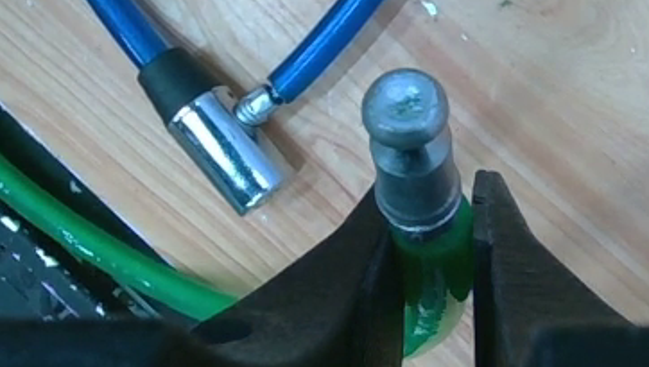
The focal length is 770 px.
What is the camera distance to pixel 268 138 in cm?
28.5

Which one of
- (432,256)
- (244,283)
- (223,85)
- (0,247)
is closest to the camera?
(432,256)

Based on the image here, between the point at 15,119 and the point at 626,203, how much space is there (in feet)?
0.75

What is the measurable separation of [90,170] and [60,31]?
0.173 feet

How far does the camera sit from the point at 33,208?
31.7cm

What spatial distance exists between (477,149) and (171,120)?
10.3cm

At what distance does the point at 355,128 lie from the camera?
274mm

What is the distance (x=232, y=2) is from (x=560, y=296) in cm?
21.7

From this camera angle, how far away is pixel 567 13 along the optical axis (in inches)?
9.54

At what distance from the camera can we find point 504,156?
260 mm

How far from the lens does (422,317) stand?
0.13m

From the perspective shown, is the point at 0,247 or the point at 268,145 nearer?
the point at 268,145

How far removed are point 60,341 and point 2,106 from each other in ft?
0.99

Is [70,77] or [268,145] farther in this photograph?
[70,77]

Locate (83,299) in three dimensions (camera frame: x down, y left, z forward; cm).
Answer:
(4.3, 8.9, 32.5)

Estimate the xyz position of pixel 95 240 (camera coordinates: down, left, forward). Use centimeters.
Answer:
(2.0, 8.2, 31.2)

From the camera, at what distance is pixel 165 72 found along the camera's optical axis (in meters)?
0.27

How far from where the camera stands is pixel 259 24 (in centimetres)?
27.7

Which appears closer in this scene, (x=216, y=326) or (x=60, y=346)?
(x=60, y=346)

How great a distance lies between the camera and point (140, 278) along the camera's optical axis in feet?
1.01

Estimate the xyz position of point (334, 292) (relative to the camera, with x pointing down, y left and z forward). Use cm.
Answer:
(1.2, -0.2, 8.9)

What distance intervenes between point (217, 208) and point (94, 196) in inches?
1.98

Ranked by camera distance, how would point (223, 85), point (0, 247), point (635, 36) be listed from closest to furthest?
point (635, 36), point (223, 85), point (0, 247)
